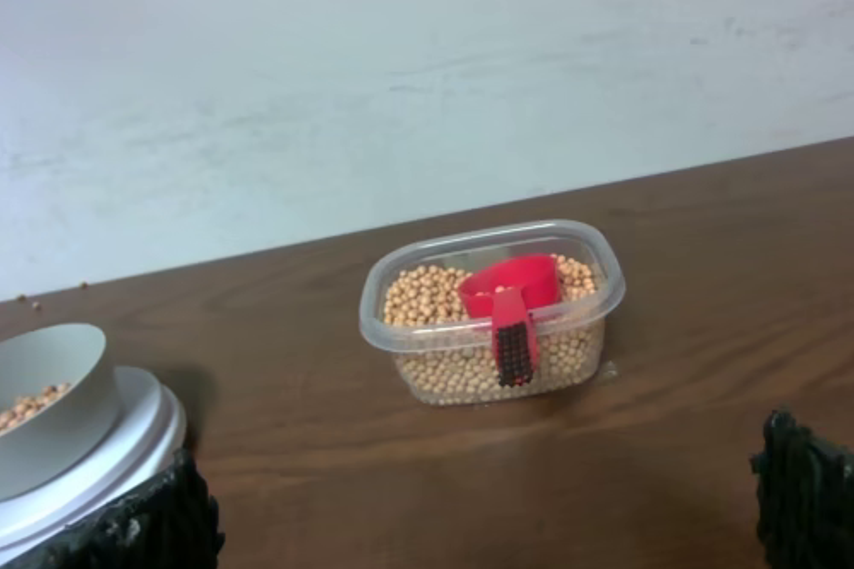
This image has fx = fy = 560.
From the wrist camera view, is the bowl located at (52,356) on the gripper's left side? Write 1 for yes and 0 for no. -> 1
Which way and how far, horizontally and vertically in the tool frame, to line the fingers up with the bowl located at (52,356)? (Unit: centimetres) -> left: 28, down: 12
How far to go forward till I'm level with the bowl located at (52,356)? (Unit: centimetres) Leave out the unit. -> 24
